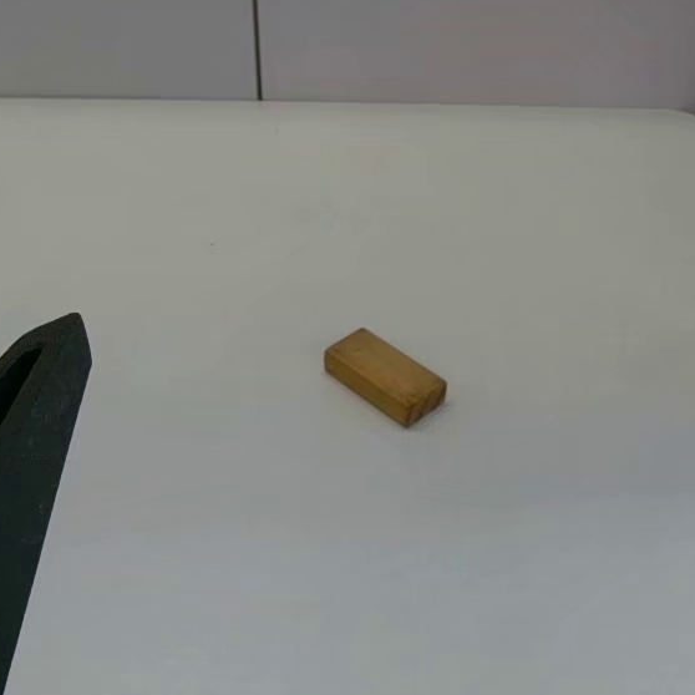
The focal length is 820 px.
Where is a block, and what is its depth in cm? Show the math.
Pixel: (378, 373)
Edge pixels: (335, 344), (433, 409)
Size in pixels = √((433 − 335)² + (409 − 344)²) = 118 px
Real size ≈ 6.0 cm
Distance from the camera = focal length × real size / size in pixels = 820 × 6.0 / 118 = 41.7 cm
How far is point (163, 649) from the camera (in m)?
0.31
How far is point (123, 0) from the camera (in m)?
0.61
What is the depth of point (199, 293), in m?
0.48
